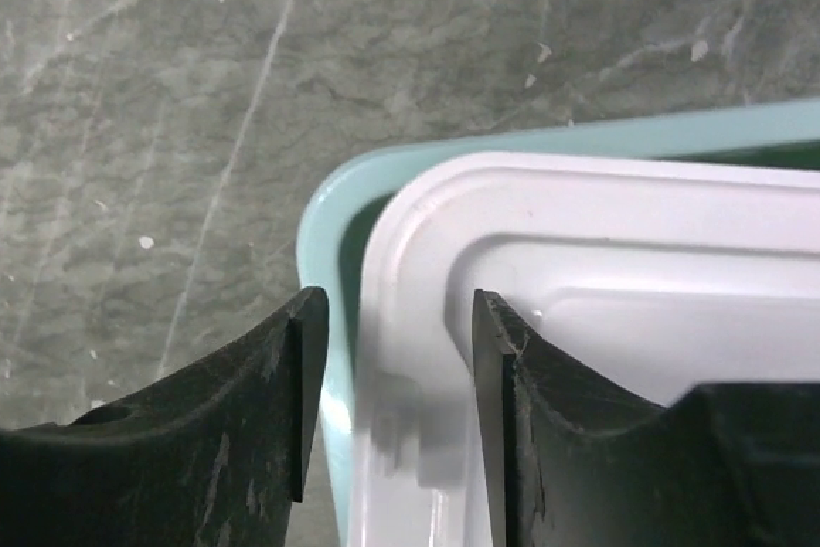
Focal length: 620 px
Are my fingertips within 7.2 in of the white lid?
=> Yes
